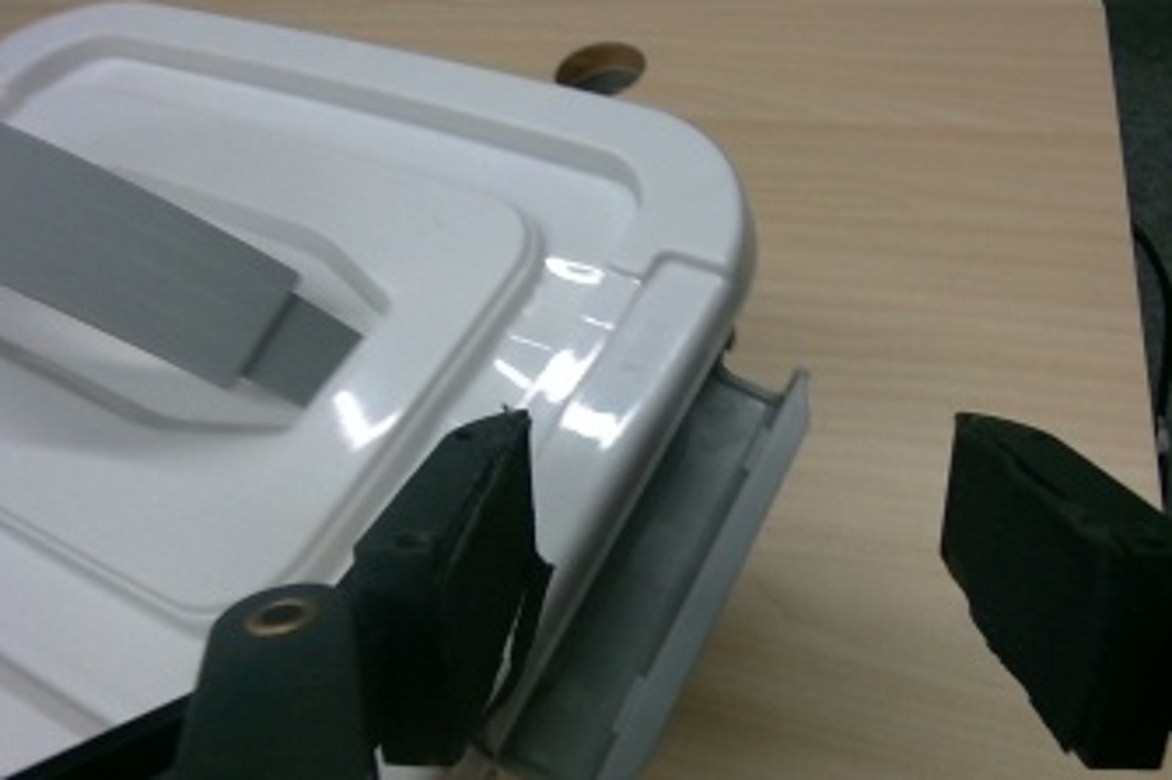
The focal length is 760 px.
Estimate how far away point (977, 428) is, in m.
0.09
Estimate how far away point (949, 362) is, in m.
0.28
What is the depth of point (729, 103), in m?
0.38
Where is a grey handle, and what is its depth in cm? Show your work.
Position in the image: (50, 225)
Opposite edges: (96, 328), (157, 198)
Span in pixels = √((157 − 96)² + (328 − 198)²) = 144 px
Real span ≈ 2.8 cm
Depth = focal length × real span ÷ span in pixels = 760 × 2.8 ÷ 144 = 14.8 cm
